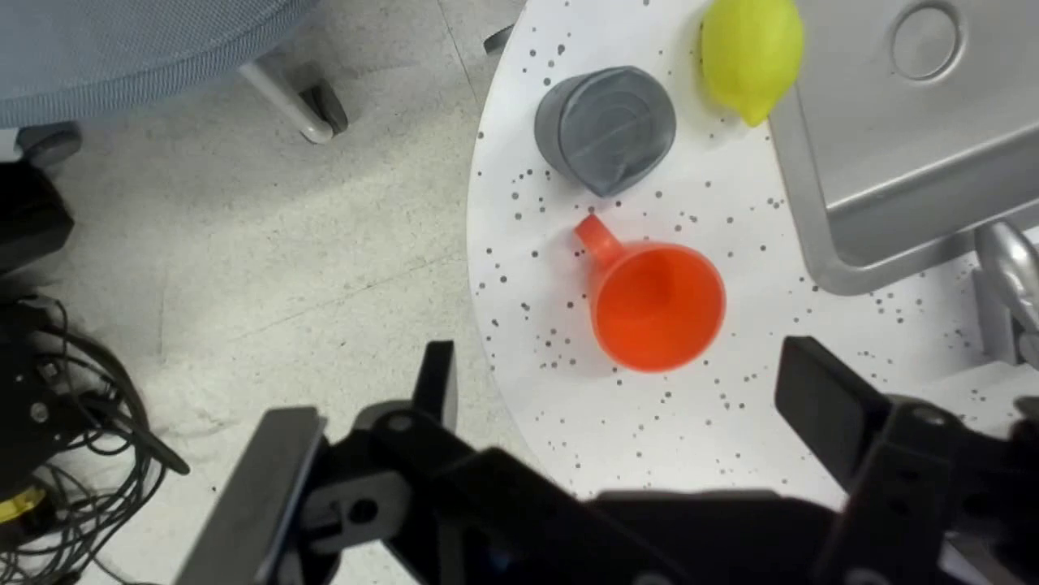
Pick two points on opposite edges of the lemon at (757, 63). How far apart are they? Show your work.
Actual size: about 3.7 cm
Edge pixels: (700, 63), (800, 63)
Size in pixels = 800 - 700 = 100 px
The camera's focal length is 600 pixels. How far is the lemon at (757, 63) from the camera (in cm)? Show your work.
Distance from the camera = focal length * actual size / size in pixels = 600 * 3.7 / 100 = 22.2 cm
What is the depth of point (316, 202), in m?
0.805
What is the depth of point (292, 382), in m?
0.885
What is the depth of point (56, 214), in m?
0.768
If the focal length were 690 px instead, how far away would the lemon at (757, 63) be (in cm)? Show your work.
Distance from the camera = focal length * actual size / size in pixels = 690 * 3.7 / 100 = 25.5 cm
